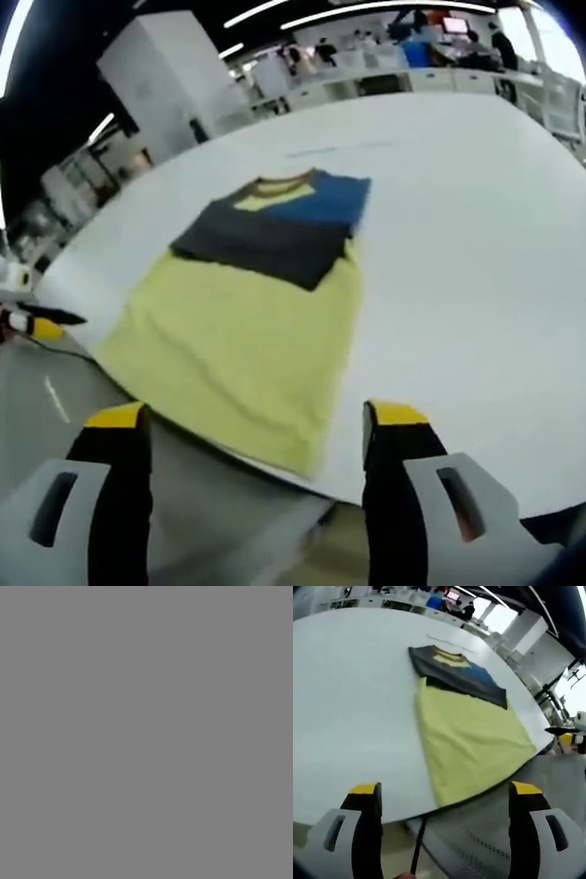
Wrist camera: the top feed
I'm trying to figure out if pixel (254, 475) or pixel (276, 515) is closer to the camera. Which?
Pixel (276, 515)
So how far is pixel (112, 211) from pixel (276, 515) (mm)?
About 1473 millimeters
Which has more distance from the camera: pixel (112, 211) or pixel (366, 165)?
Pixel (112, 211)
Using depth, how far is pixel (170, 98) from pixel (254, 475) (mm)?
About 3318 millimeters
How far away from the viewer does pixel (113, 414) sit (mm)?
About 78 millimeters
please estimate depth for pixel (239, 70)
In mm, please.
About 3609 millimeters
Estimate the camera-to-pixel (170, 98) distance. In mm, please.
About 2087 millimeters
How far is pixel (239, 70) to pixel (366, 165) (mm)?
About 5334 millimeters
